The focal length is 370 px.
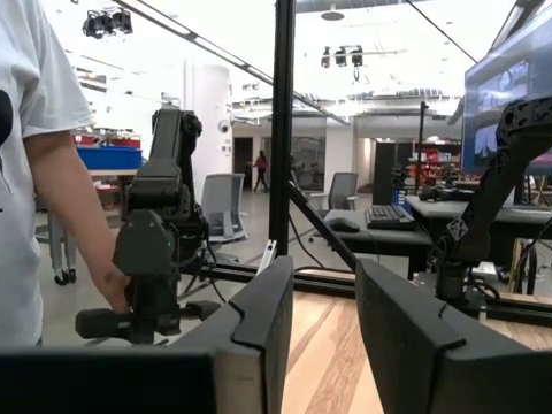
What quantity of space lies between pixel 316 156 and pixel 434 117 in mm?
1625

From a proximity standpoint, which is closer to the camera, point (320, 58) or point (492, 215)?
point (492, 215)

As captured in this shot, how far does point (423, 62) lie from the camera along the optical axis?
188.83 inches

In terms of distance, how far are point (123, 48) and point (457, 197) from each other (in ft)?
14.16

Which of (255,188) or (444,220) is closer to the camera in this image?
(444,220)

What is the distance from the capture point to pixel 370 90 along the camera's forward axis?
4.96 meters

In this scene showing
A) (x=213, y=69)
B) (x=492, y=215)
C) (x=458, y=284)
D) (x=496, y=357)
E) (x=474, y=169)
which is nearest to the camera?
(x=496, y=357)

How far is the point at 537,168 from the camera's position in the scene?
0.92m

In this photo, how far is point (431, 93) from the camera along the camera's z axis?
4.85 m

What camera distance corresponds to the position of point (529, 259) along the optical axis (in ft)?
4.41

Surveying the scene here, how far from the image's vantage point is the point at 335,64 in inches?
195.80

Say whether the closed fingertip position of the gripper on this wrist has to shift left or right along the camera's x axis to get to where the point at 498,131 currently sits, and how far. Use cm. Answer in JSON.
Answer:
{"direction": "right", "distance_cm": 32.7}

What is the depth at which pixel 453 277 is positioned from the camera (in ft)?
2.27

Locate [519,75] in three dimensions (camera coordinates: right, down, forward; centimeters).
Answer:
(69.4, -37.6, 103.7)

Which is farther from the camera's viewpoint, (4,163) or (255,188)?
(255,188)

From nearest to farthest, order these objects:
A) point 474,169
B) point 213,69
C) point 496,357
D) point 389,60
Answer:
point 496,357 → point 474,169 → point 213,69 → point 389,60

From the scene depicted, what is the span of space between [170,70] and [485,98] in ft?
12.83

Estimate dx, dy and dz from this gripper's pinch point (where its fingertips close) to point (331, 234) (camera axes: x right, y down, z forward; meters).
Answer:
(0.103, 0.038, 0.676)

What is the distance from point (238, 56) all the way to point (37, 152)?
4231mm

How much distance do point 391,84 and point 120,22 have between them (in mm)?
3354

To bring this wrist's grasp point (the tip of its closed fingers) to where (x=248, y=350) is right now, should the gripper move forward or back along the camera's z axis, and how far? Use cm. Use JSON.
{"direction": "back", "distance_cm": 5.0}

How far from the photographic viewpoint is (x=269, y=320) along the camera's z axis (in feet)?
0.23

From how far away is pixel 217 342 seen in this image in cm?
6.1

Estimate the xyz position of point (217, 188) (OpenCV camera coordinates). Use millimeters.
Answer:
(-533, -176, 3499)

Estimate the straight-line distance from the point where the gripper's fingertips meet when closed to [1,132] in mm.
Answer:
421

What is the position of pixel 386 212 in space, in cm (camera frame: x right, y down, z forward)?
(41.8, 1.9, 139.5)

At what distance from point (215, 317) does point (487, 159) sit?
138.6 cm
